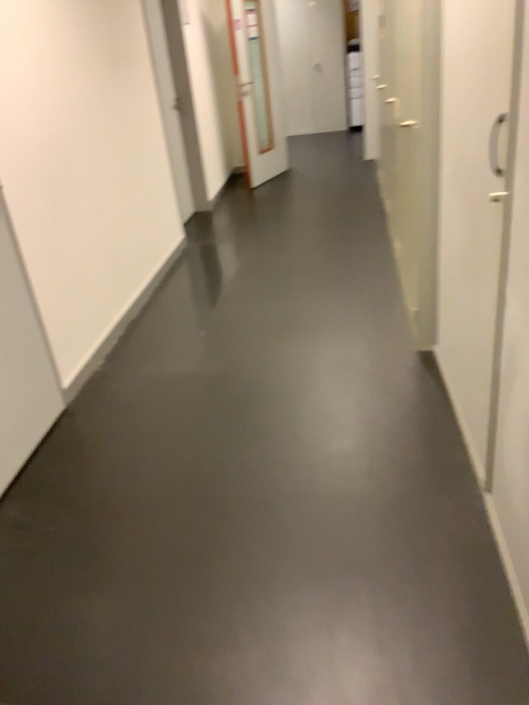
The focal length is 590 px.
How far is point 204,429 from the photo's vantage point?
95.4 inches

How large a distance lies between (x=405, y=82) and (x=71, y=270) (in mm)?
1776

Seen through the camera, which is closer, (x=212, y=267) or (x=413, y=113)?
(x=413, y=113)

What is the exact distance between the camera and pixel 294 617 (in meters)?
1.58

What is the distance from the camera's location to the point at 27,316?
2.55 metres

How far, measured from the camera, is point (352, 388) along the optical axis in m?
2.57

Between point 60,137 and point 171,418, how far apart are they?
1500 mm

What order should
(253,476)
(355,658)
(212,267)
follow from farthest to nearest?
(212,267), (253,476), (355,658)

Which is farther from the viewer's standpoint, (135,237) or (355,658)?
(135,237)

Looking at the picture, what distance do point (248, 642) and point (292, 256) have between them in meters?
3.08

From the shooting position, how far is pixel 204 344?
3131mm

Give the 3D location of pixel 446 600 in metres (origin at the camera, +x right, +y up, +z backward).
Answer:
(0.49, -0.68, -1.58)

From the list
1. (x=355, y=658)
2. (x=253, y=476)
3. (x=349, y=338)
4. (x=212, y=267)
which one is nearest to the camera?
(x=355, y=658)

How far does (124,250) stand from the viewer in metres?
3.71

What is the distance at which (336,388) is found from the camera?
8.50 feet

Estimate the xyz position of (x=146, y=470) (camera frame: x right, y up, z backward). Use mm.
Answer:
(-440, -474, -2219)

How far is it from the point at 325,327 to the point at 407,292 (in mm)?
495

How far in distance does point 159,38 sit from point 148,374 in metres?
3.09

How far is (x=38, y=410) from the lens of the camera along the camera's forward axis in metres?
2.58

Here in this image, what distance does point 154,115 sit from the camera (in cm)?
445

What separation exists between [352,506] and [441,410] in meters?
0.65

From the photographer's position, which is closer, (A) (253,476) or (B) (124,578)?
(B) (124,578)

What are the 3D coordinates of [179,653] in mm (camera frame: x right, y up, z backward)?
(-217, -796, -1527)
